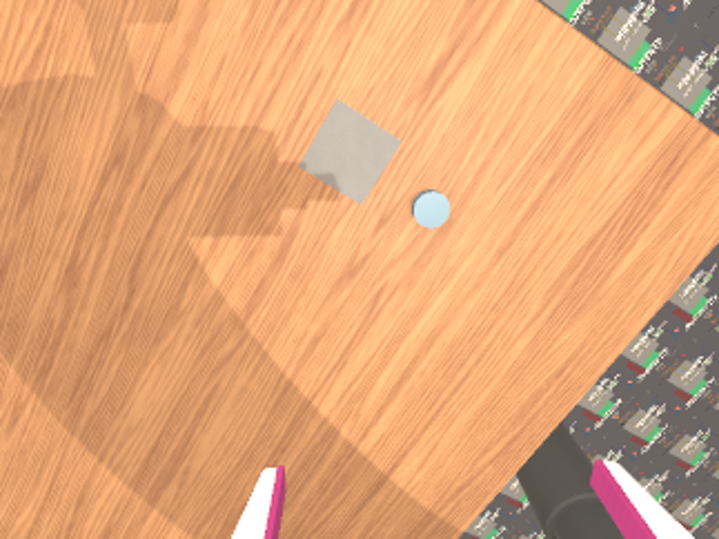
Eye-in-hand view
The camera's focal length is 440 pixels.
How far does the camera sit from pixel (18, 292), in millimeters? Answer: 387 millimeters
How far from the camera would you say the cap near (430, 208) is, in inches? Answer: 14.4 inches
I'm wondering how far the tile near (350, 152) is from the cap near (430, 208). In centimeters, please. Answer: 8.1 centimeters
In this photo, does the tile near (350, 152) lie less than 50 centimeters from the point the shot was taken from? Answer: yes
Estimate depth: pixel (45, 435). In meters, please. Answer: 0.441 meters
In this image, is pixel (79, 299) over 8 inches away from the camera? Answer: yes
